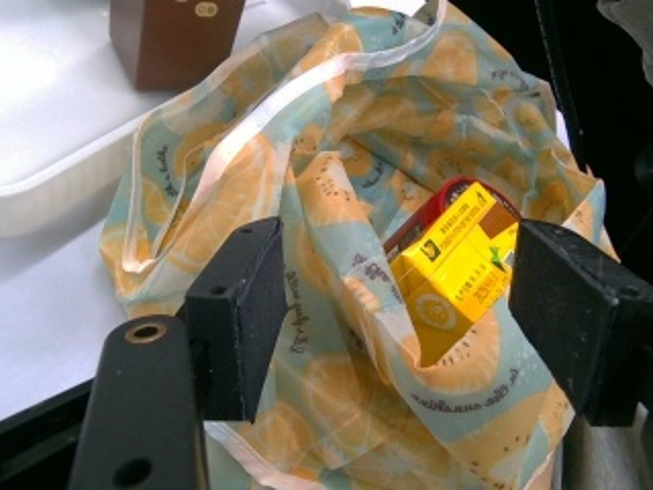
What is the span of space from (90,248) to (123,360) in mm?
163

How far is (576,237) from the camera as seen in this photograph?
0.289 ft

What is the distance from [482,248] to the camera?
0.155m

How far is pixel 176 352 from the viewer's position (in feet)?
0.224

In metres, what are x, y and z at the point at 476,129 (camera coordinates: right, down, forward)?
(0.100, -0.077, 0.289)

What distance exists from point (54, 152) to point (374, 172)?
0.192 m

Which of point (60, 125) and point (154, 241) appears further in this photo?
point (60, 125)

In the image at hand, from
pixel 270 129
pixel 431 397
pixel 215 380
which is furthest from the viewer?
pixel 270 129

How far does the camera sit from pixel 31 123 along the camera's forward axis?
228 millimetres

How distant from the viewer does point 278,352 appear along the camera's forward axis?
169mm

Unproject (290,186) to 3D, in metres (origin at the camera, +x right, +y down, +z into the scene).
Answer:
(-0.012, -0.020, 0.155)

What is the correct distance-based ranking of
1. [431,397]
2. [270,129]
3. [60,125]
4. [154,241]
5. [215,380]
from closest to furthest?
[215,380] → [431,397] → [270,129] → [154,241] → [60,125]

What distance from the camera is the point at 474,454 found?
0.428 feet

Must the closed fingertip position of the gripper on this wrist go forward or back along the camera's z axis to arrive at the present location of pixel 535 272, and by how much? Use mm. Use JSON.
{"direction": "back", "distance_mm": 21}

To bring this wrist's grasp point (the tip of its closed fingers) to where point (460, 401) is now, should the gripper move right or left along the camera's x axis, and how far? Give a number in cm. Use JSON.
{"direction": "right", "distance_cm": 2.0}

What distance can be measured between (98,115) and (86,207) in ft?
0.201

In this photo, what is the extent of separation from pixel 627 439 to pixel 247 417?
29.3 cm

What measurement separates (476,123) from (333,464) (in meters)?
0.227

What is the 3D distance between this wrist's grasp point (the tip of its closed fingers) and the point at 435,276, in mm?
35

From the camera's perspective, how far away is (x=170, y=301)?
161 millimetres

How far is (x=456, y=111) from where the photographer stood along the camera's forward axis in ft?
0.947

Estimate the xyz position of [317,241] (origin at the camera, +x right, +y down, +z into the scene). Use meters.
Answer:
(-0.003, -0.001, 0.150)

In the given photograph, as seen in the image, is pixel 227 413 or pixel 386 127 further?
pixel 386 127

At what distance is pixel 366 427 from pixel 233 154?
0.351 ft

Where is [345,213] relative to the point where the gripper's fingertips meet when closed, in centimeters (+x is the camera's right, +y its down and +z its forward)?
(-1.1, -1.2, 3.6)

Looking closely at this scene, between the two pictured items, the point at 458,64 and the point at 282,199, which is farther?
the point at 458,64

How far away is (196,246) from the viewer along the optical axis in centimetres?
15.4
